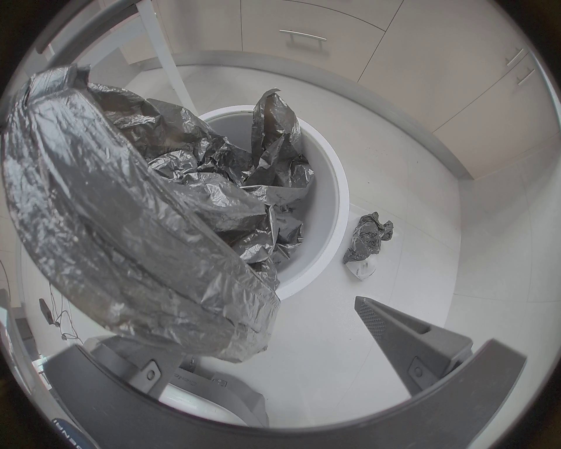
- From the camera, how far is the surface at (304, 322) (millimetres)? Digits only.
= 358
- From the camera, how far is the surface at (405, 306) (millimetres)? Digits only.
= 390
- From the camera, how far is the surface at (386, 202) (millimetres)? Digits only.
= 436
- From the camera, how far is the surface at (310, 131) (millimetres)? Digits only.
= 164
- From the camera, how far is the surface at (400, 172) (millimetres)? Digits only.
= 465
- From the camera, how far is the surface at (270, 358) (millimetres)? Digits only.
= 335
